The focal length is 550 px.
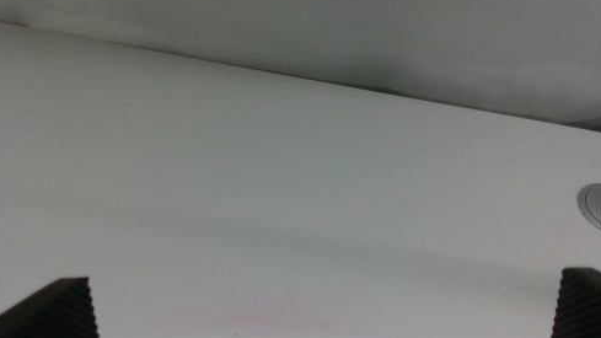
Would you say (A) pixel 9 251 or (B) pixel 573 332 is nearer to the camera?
(B) pixel 573 332

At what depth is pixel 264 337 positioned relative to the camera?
37.7cm

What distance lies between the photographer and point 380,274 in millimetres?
416

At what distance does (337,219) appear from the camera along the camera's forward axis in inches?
17.64

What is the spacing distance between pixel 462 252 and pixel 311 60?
25.2 cm

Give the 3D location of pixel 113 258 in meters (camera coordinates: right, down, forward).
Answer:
(-0.137, 0.066, 0.408)

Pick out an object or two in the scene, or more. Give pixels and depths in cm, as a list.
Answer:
- bare table [284, 188]: 46.7 cm

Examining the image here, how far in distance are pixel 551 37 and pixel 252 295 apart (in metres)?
0.36

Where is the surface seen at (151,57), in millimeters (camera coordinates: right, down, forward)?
(-153, -115, 572)

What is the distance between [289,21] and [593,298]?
0.47 m

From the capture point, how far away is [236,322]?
1.255 feet

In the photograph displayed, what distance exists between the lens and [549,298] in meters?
0.41

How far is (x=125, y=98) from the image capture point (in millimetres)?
526

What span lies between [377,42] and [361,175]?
146mm

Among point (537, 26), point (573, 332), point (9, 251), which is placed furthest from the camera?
point (537, 26)

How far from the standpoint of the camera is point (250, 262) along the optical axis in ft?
1.36

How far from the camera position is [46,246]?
40.9cm
